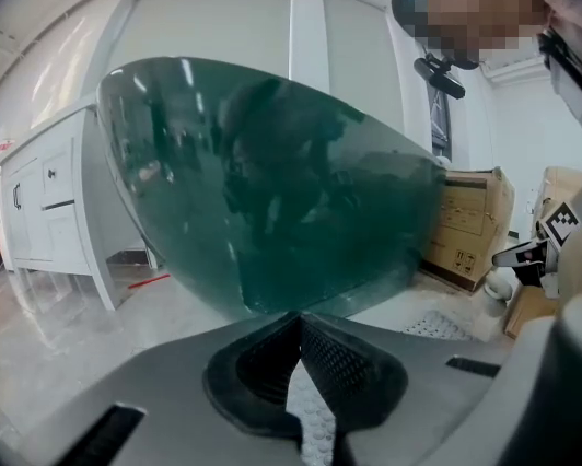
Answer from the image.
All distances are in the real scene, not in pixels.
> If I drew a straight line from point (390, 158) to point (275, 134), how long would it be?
25.0 cm
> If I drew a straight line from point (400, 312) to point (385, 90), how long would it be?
161.6 cm
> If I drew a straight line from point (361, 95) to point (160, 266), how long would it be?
182.0 cm
